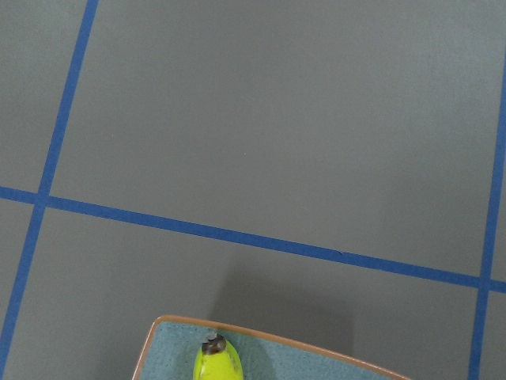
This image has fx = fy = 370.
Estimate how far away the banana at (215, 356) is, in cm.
25.5
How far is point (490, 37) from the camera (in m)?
0.36
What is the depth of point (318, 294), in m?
0.33
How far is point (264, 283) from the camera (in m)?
0.33
